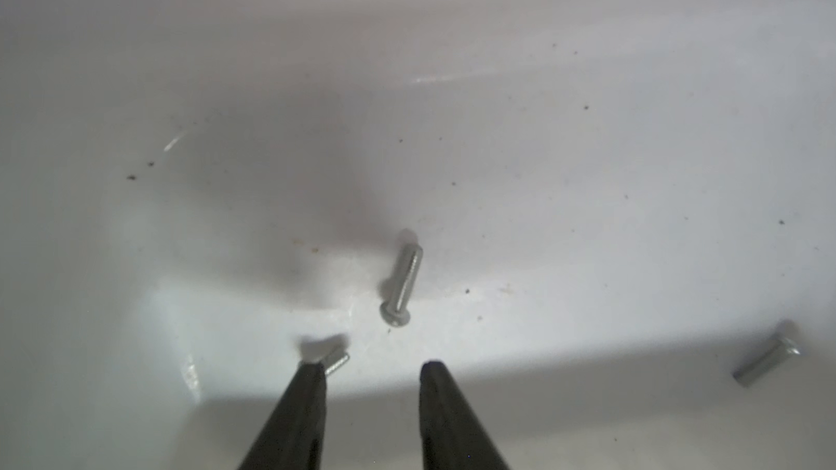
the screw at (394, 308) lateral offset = right by 4 mm
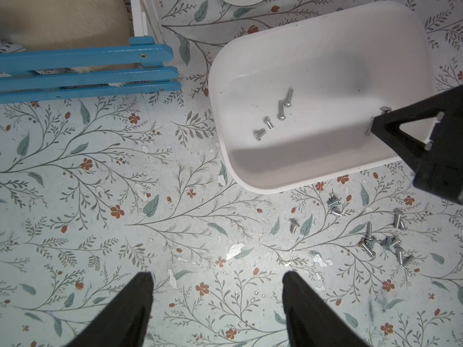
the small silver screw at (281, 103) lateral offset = right by 82 mm
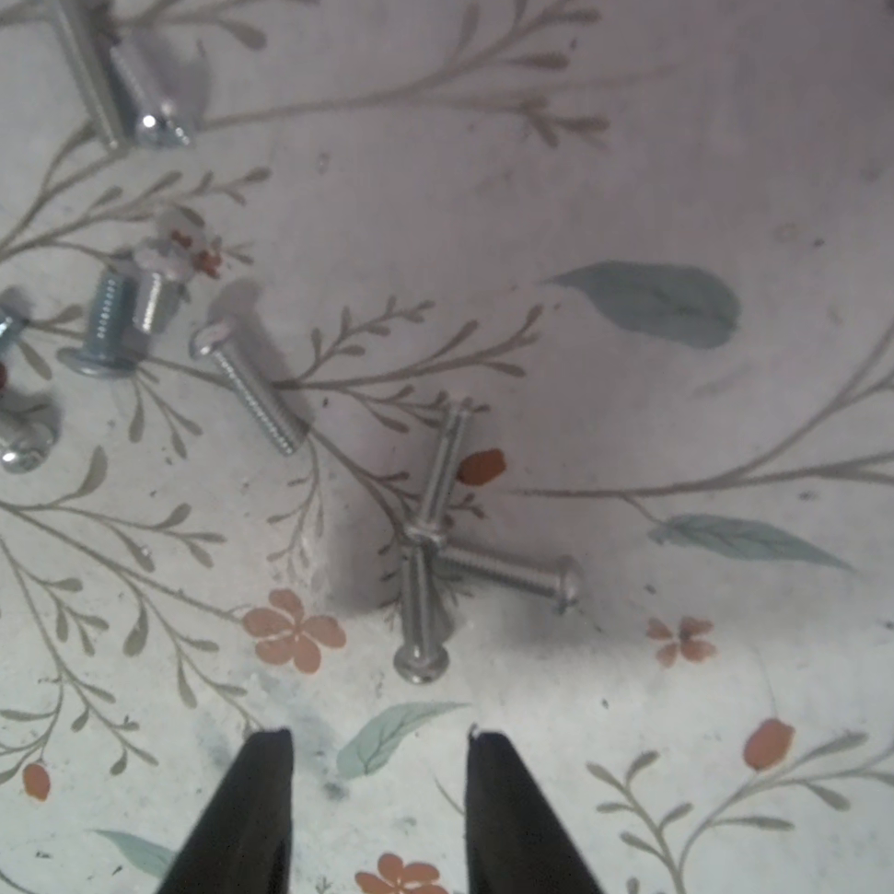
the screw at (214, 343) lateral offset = left by 26 mm
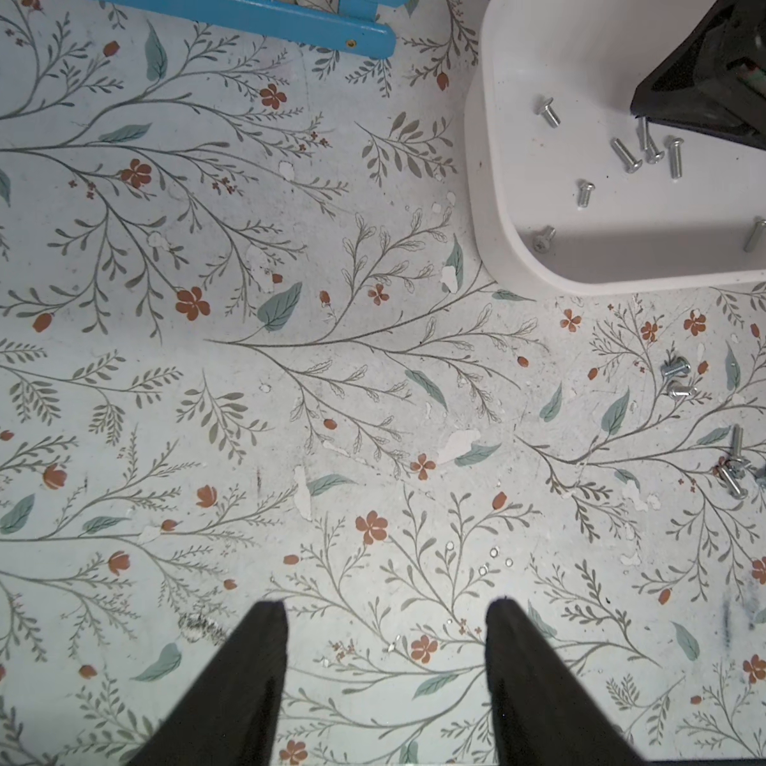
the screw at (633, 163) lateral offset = right by 157 mm
